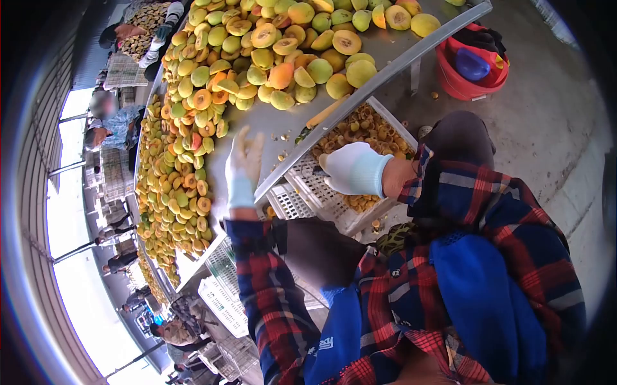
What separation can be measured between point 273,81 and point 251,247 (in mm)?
337

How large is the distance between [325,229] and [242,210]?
9.46 inches

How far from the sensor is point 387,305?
0.189m

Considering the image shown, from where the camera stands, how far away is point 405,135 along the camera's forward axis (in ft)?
1.458

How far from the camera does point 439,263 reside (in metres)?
0.192

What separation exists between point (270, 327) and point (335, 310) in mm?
104

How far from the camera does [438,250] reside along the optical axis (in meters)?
0.214

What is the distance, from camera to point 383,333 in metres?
0.162

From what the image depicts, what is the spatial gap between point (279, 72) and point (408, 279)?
0.425 m

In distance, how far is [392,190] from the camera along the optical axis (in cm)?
25.8

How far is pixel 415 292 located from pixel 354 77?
1.163 feet

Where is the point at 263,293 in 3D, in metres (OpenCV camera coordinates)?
(-0.094, 0.167, 0.307)

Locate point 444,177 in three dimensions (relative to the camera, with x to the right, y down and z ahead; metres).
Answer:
(0.162, -0.026, 0.212)

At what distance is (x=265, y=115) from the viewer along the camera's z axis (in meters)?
0.472

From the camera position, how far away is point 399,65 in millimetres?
264

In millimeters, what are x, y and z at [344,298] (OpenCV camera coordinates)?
(41, 157, 276)

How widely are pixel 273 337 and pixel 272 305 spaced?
0.061m

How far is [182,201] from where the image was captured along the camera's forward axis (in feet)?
2.164
